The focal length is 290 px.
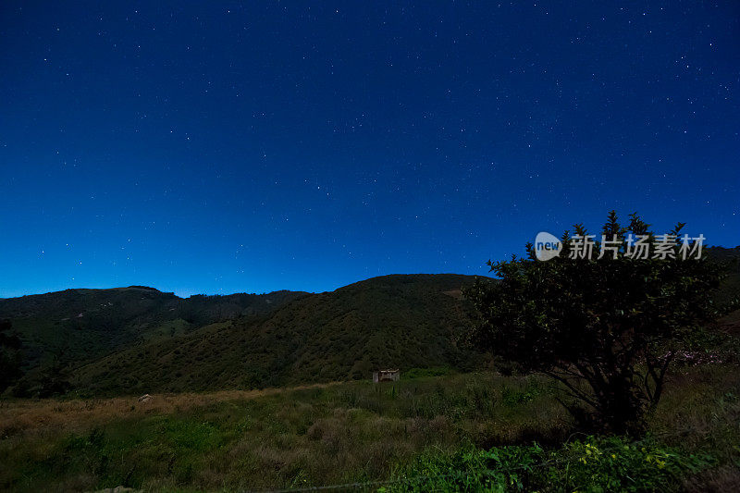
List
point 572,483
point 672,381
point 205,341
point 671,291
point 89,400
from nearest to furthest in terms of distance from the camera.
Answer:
1. point 572,483
2. point 671,291
3. point 672,381
4. point 89,400
5. point 205,341

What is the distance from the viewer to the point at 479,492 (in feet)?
12.6

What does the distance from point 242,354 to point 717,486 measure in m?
64.4

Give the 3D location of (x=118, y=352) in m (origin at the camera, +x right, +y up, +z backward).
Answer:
(-67.37, -28.54, -77.19)

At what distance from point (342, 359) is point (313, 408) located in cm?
3169

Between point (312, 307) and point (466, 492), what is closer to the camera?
point (466, 492)

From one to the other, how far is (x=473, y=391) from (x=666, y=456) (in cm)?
1174

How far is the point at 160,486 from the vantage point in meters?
6.12

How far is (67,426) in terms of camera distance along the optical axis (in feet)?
36.4

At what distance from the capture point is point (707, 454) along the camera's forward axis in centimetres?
377

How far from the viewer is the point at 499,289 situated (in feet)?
24.5

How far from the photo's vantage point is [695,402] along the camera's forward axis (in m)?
7.38

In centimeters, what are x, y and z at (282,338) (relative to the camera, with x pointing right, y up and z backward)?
(-1845, -1933, -6072)

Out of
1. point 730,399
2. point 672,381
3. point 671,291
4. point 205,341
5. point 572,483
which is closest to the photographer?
point 572,483

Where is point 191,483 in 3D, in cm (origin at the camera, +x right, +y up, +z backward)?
(-409, -541, -658)

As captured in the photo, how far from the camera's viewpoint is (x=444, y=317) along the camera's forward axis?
5934 centimetres

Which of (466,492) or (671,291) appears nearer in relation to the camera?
(466,492)

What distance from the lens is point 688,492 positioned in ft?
10.9

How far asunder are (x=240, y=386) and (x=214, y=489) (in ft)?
139

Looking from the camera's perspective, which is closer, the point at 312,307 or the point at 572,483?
the point at 572,483

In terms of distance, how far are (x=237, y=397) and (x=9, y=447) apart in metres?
13.0

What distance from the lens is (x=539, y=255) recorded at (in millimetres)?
6766

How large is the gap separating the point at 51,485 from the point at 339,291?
72.0m
